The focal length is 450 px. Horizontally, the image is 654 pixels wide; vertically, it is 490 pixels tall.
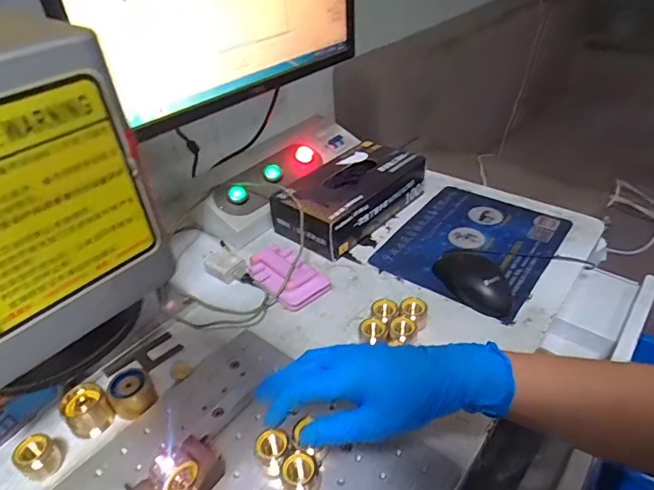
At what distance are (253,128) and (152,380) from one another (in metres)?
0.600

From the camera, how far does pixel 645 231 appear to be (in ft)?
3.619

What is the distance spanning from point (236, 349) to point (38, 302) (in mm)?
369

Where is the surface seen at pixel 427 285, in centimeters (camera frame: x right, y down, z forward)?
(12.6, 5.1, 57.2)

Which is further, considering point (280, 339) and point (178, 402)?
point (280, 339)

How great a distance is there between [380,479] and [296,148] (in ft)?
1.707

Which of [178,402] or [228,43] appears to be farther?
[228,43]

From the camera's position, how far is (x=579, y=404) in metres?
0.327

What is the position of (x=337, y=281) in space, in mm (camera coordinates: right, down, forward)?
(14, 47, 582)

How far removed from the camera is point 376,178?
66.7 cm

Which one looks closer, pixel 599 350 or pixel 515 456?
pixel 515 456

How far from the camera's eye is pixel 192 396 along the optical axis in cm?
45.4

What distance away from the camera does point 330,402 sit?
337 millimetres

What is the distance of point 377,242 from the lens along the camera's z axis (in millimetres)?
652

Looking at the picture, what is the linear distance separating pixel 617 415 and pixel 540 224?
0.384 meters

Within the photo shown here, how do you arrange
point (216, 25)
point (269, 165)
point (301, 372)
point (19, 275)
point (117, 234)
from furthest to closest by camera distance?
point (269, 165)
point (216, 25)
point (301, 372)
point (117, 234)
point (19, 275)

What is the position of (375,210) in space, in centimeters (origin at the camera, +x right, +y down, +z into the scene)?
(6.8, -4.9, 64.5)

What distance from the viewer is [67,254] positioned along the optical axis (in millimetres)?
151

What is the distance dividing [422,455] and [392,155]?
45.5 cm

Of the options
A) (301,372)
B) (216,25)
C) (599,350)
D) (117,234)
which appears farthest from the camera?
(216,25)

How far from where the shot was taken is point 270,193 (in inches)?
26.79

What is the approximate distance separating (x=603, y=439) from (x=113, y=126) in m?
0.368

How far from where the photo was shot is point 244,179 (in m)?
0.712
